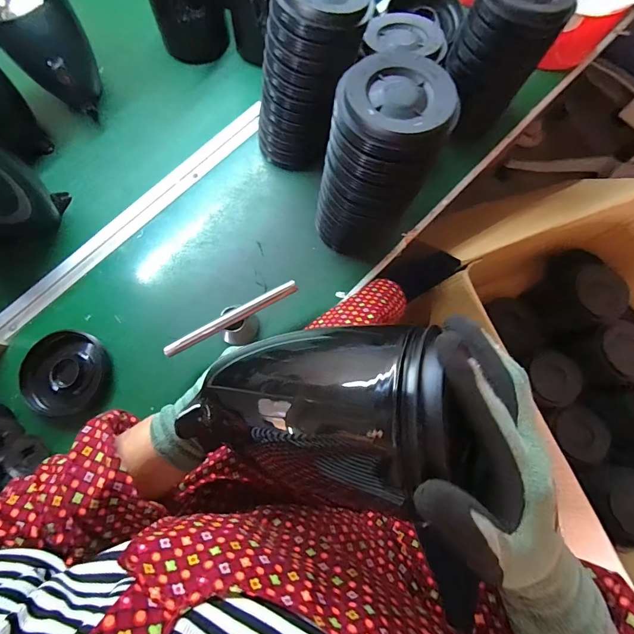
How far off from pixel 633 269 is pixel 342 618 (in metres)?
0.978

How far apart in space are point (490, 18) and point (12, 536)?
2.593 feet

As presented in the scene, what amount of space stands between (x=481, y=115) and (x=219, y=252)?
500mm

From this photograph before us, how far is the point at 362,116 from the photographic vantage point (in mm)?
351

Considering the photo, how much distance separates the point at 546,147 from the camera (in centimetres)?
173.0

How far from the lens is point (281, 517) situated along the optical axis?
356 mm

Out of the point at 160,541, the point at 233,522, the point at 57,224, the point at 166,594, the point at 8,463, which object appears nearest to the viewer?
the point at 166,594

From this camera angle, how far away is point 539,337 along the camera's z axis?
37.12 inches

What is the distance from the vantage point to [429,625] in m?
0.286

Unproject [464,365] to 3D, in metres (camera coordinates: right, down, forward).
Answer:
(0.081, 0.026, 0.210)

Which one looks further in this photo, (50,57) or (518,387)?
(50,57)

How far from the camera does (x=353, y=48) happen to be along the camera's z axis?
450 mm

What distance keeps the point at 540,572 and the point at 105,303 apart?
586 millimetres

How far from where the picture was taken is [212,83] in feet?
2.175

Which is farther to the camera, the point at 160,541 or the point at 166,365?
the point at 166,365

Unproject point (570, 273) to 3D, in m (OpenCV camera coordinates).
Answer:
(0.573, -0.105, 0.868)

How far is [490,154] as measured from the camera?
2.111ft

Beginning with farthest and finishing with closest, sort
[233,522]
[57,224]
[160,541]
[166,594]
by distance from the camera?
[57,224], [233,522], [160,541], [166,594]

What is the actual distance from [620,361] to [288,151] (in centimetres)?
84.3

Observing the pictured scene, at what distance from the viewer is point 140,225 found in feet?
1.898

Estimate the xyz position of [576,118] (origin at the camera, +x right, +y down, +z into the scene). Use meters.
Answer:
(1.088, -0.852, 1.567)

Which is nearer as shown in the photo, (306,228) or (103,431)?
(103,431)

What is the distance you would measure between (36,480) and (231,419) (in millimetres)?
182
